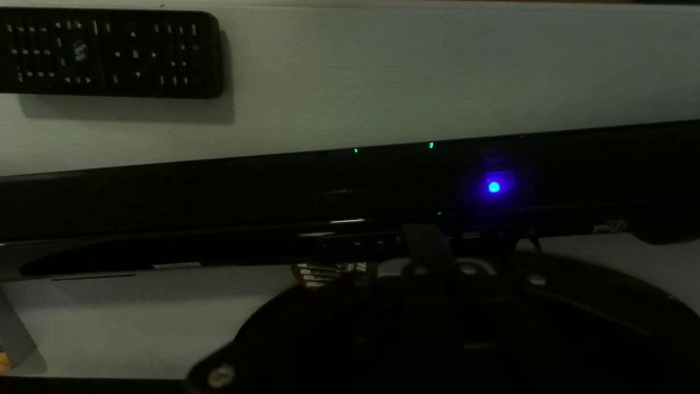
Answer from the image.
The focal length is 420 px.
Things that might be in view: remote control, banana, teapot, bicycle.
> distance camera the black remote seen at <103, 53>
roughly 10.8 in
> how far is it the black remote seen at <103, 53> to pixel <59, 168>
roughly 4.4 in
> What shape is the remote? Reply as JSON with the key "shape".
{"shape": "rectangular"}
> How far back from the lens is pixel <31, 21>?
roughly 10.7 in
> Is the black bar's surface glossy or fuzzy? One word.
Glossy
> Give me the direct distance from pixel <477, 213> to pixel <354, 192>.
roughly 2.9 in
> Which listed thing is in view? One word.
Remote
